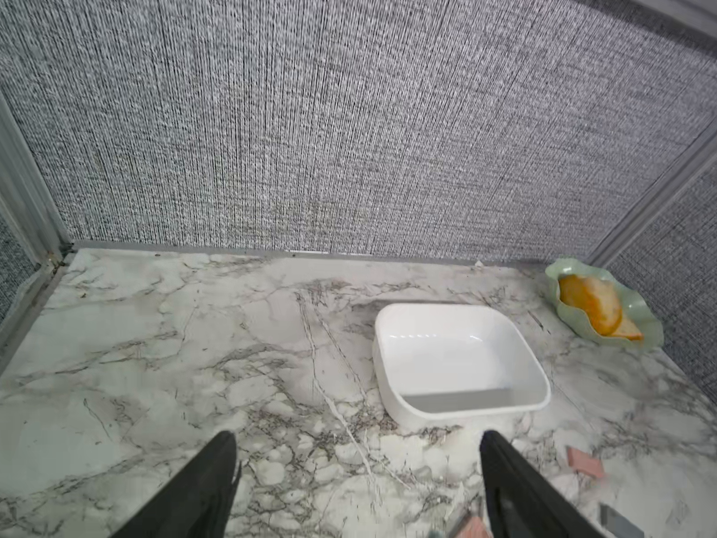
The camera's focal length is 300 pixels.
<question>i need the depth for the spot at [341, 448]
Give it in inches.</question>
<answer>Seen from the camera, the spot at [341, 448] lies at a depth of 14.1 inches.</answer>
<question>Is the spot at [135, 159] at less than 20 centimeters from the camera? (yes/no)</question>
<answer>No</answer>
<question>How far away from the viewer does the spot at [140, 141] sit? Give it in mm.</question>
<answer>In this image, the depth of the spot at [140, 141] is roughly 428 millimeters.</answer>
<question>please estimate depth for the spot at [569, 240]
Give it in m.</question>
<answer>The spot at [569, 240] is at a depth of 0.758 meters.</answer>
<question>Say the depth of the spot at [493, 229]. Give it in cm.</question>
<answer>The depth of the spot at [493, 229] is 68.0 centimeters.</answer>
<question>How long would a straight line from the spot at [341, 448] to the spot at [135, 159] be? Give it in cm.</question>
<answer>The actual distance between the spot at [341, 448] and the spot at [135, 159] is close to 47.6 centimeters.</answer>
